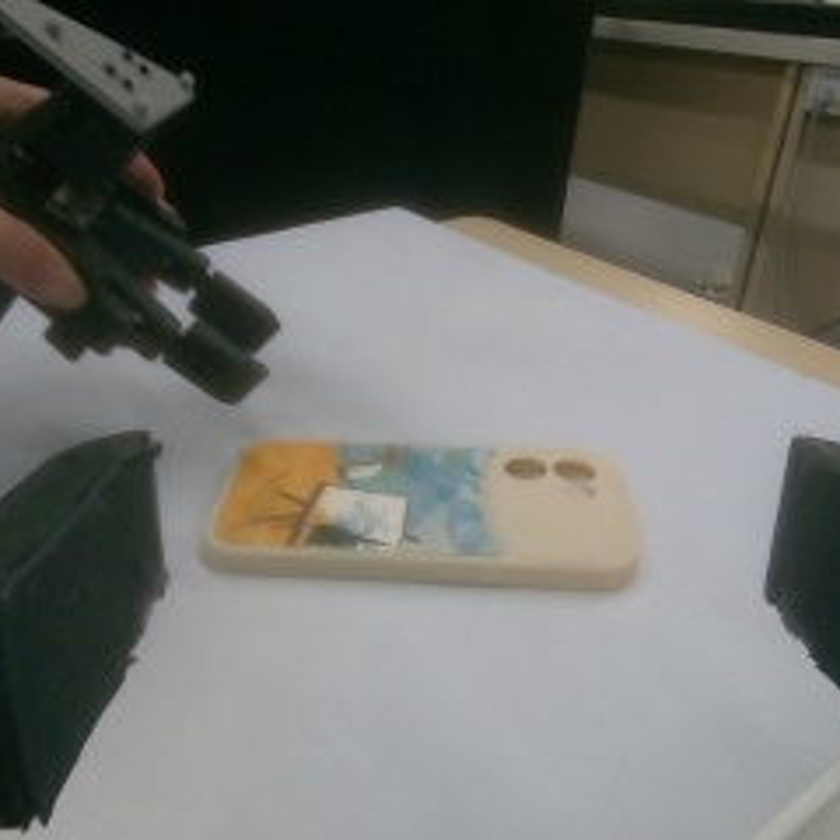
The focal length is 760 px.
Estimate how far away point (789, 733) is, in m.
0.235
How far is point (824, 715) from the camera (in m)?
0.242
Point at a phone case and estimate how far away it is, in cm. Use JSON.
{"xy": [439, 516], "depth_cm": 30.8}
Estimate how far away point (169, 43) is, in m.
1.143
